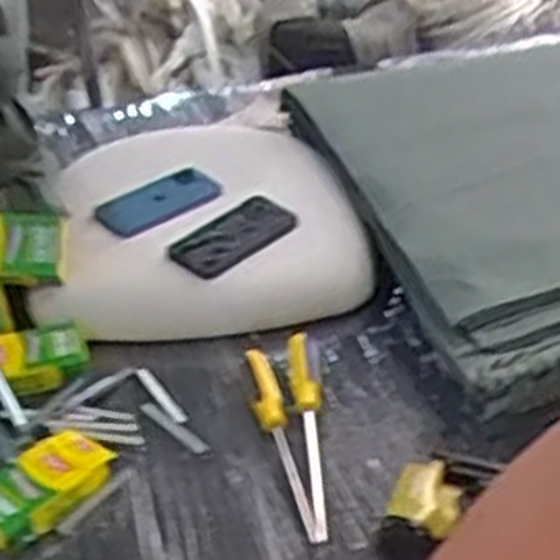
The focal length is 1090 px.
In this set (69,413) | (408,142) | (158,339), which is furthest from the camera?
(408,142)

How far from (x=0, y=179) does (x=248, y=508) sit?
0.551m

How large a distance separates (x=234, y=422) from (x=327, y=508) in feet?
0.488

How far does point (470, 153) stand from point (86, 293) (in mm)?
519

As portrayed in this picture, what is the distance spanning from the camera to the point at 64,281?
4.262ft

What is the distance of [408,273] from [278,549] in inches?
14.36

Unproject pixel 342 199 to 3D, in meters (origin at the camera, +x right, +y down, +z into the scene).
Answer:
(0.079, -0.099, 1.406)

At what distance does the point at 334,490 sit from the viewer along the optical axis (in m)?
1.111

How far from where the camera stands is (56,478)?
108.4cm

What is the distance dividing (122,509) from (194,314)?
0.945ft

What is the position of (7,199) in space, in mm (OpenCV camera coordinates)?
(-341, -98, 1407)

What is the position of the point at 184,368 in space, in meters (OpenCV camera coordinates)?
(-0.114, 0.106, 1.304)

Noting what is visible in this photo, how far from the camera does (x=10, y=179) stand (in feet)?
4.573

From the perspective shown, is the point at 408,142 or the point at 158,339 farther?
the point at 408,142

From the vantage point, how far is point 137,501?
109.9 centimetres

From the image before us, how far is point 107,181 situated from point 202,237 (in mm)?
322

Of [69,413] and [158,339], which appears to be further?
[158,339]

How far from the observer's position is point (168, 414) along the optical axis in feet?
3.938

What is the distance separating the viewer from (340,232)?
1375 mm

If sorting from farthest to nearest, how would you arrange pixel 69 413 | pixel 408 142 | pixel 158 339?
pixel 408 142 > pixel 158 339 > pixel 69 413

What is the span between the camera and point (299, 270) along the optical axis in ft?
4.405

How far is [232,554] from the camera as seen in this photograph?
1.047m
